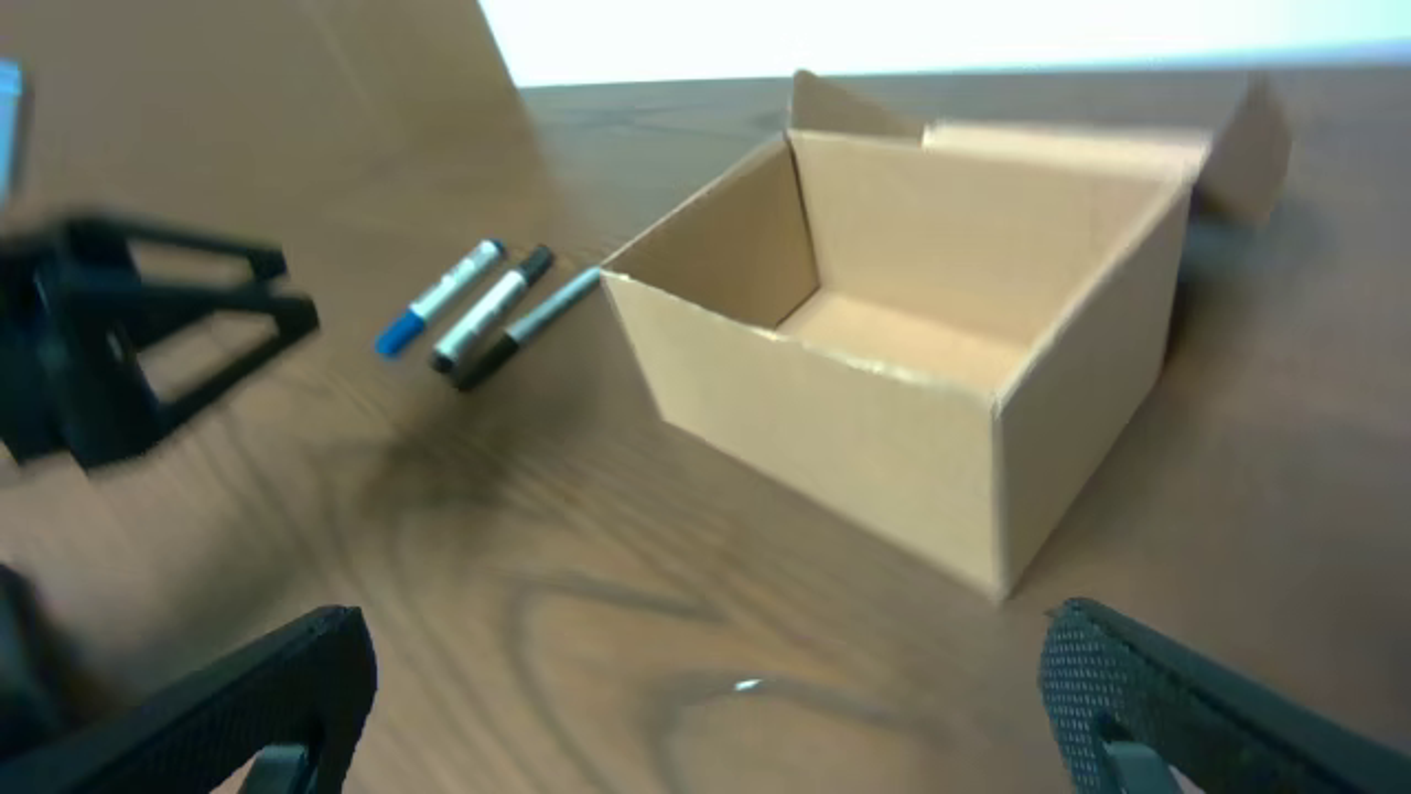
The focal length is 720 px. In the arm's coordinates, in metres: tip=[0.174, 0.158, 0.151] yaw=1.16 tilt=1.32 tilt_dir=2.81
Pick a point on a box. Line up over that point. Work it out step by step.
Box: pixel (894, 301)
Where the gripper would land: below the image
Gap right in the image ≈ 0.061 m
Gap up in the image ≈ 0.281 m
Image right, in the arm's axes = (cos(yaw), sin(yaw)) = (cos(1.16), sin(1.16)) = (0.399, 0.917)
Image up, in the arm's axes = (-sin(yaw), cos(yaw)) = (-0.917, 0.399)
Move = gap right × image right + gap up × image up = 0.061 × (0.399, 0.917) + 0.281 × (-0.917, 0.399) = (-0.233, 0.168) m
Goal = tip + move = (0.174, 0.158) + (-0.233, 0.168) = (-0.059, 0.326) m
Length of the move = √((-0.233)² + 0.168²) = 0.287 m
Lined up before moving (within 0.02 m)? 0.287 ≥ 0.02, so no
